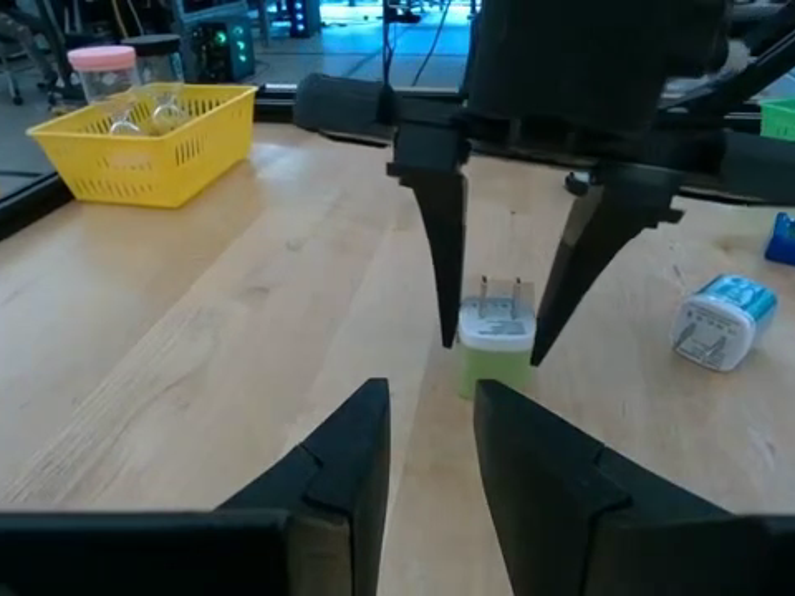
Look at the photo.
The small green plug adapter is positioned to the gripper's right.
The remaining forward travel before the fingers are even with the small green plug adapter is 9.1 centimetres.
